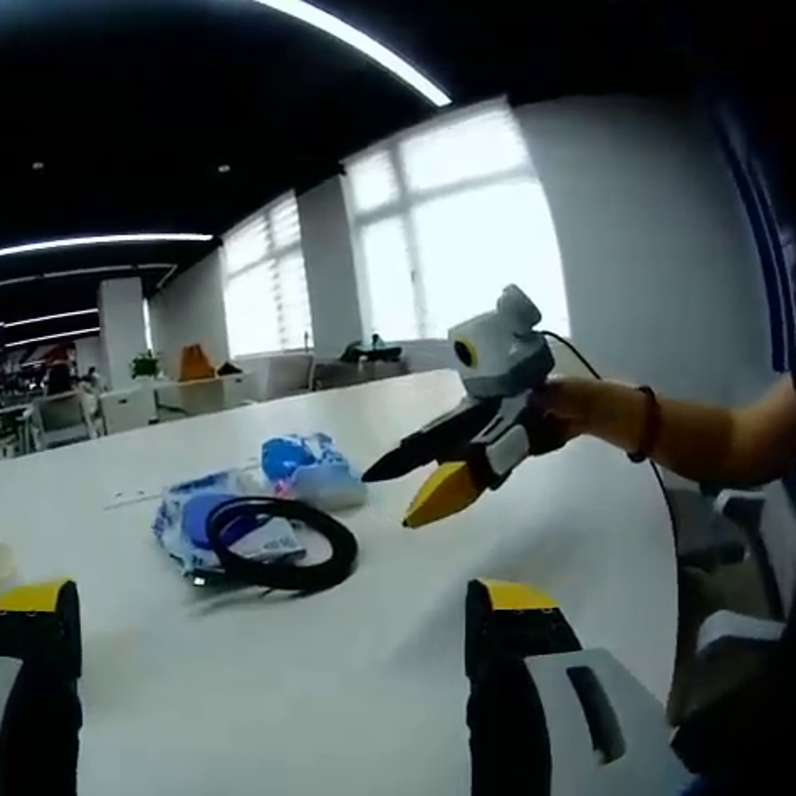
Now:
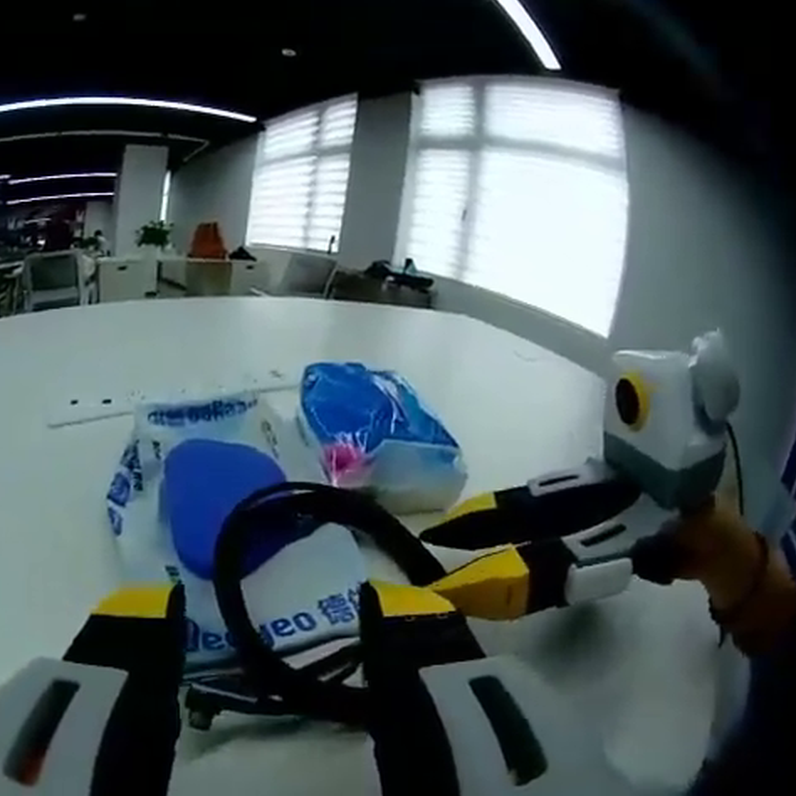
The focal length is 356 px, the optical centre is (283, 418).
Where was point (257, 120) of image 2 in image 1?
[214, 236]
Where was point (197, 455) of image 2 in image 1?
[199, 501]
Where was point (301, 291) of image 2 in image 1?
[287, 391]
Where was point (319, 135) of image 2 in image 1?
[272, 237]
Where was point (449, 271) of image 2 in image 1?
[413, 333]
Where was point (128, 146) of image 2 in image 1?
[104, 282]
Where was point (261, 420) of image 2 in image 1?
[237, 480]
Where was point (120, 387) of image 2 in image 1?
[147, 483]
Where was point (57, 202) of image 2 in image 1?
[49, 342]
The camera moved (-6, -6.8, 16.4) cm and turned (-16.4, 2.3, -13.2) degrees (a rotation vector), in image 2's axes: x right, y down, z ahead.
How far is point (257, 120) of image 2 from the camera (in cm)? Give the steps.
Match in image 1: (214, 236)
Lens distortion: too large to triangulate
Depth by eye ≈ 336.4 cm
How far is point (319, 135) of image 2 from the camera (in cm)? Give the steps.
Match in image 1: (272, 237)
Lens distortion: too large to triangulate
Depth by eye ≈ 278.6 cm
